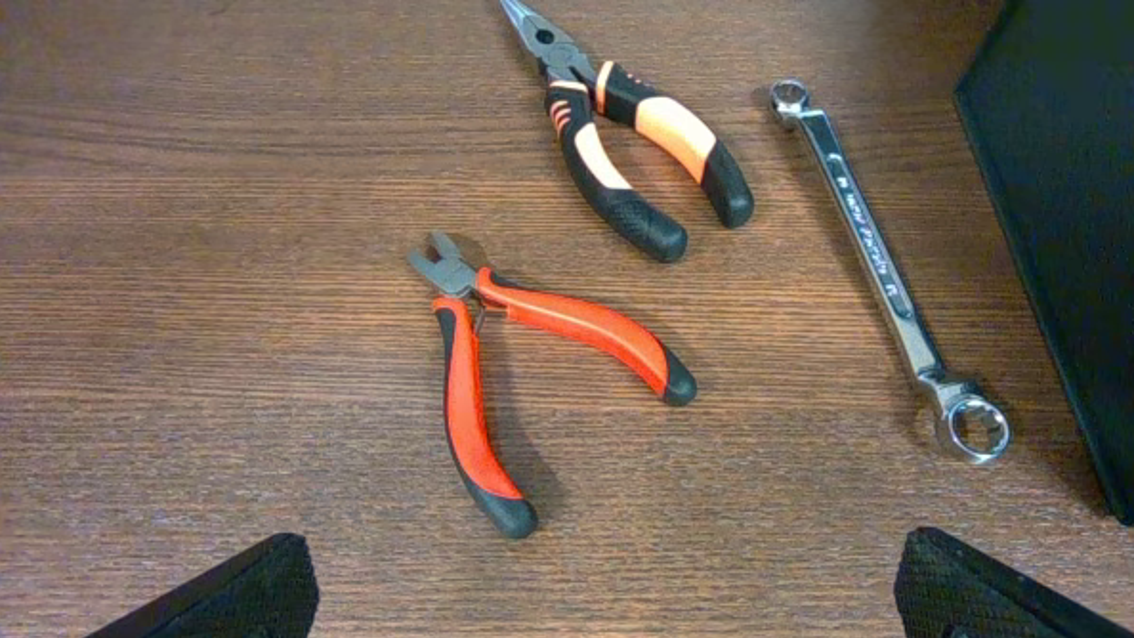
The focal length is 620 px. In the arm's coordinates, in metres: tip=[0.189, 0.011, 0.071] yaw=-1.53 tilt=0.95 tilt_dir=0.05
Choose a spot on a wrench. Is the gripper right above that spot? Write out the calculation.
Wrench: at (886, 258)
Spot straight below the gripper: (611, 614)
Offset right in the picture ~ 0.095 m
Offset up in the picture ~ 0.112 m
Picture right, in the arm's axes = (cos(yaw), sin(yaw)) = (cos(-1.53), sin(-1.53)) = (0.041, -0.999)
Picture up, in the arm's axes = (-sin(yaw), cos(yaw)) = (0.999, 0.041)
Move = offset right * picture right + offset up * picture up = 0.095 * (0.041, -0.999) + 0.112 * (0.999, 0.041) = (0.116, -0.090) m
Goal = tip + move = (0.189, 0.011) + (0.116, -0.090) = (0.305, -0.079) m
Length of the move = sqrt(0.116**2 + (-0.090)**2) = 0.147 m
Lined up (within 0.02 m)? 0.147 >= 0.02, so no
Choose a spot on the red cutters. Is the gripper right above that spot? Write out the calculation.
Red cutters: at (464, 398)
Spot straight below the gripper: (611, 614)
Offset right in the picture ~ -0.044 m
Offset up in the picture ~ 0.059 m
Picture right, in the arm's axes = (cos(yaw), sin(yaw)) = (cos(-1.53), sin(-1.53)) = (0.041, -0.999)
Picture up, in the arm's axes = (-sin(yaw), cos(yaw)) = (0.999, 0.041)
Move = offset right * picture right + offset up * picture up = -0.044 * (0.041, -0.999) + 0.059 * (0.999, 0.041) = (0.057, 0.046) m
Goal = tip + move = (0.189, 0.011) + (0.057, 0.046) = (0.246, 0.057) m
Length of the move = sqrt(0.057**2 + 0.046**2) = 0.073 m
Lined up (within 0.02 m)? 0.073 >= 0.02, so no
